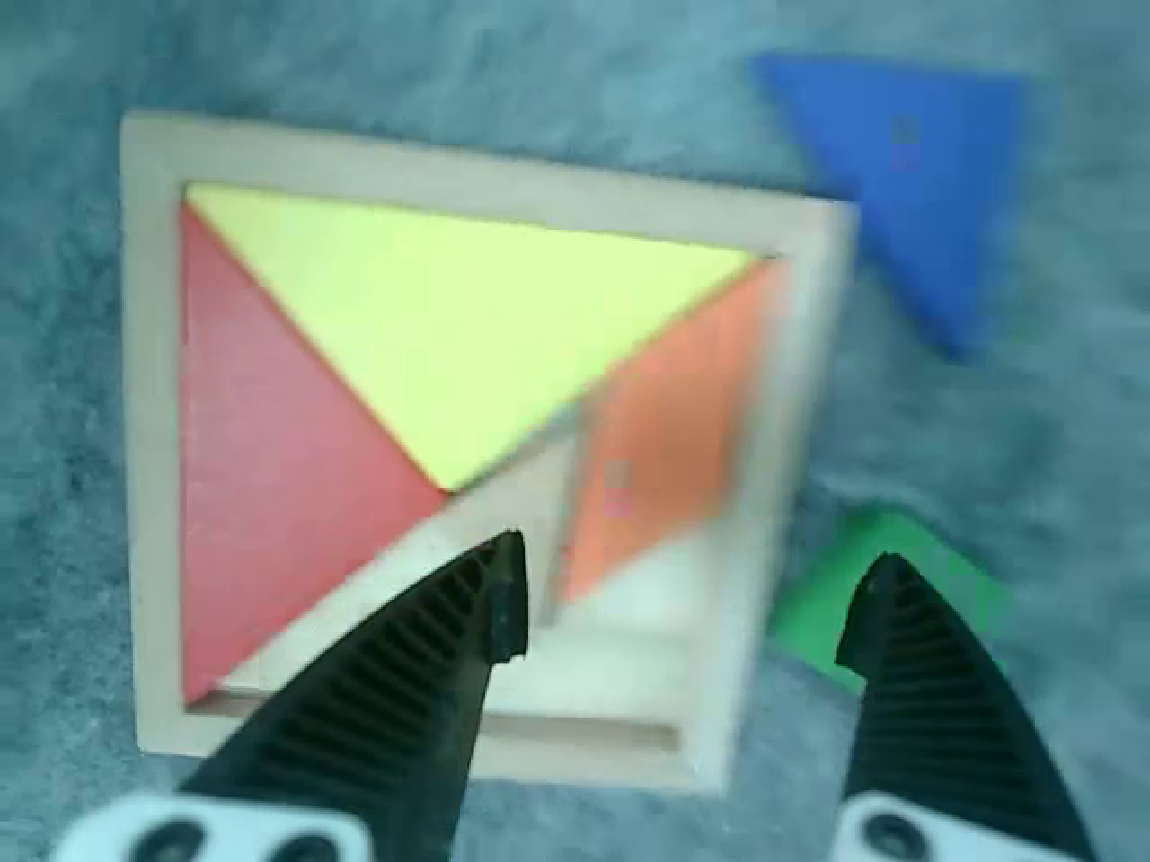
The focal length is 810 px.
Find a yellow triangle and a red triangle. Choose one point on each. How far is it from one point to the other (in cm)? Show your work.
Yellow triangle: at (477, 322), depth ≈ 15.8 cm
Red triangle: at (272, 466), depth ≈ 16.2 cm
Difference across the image ≈ 5.0 cm
Depth difference = 16.2 − 15.8 = 0.4 cm
Distance = √(difference across the image² + depth difference²) = √(5.0² + 0.4²) = 5.0 cm
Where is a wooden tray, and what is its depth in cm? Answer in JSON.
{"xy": [155, 449], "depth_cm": 16.2}
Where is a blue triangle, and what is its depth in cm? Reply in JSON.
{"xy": [919, 162], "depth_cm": 15.2}
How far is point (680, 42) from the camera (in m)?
0.155
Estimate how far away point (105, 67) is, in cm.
15.1
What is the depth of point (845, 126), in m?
0.150
